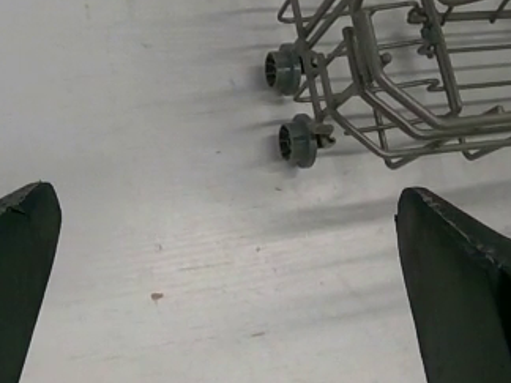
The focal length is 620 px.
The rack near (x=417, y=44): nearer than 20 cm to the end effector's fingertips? No.
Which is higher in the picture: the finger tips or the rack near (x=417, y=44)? The rack near (x=417, y=44).
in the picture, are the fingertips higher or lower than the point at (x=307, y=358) Higher.
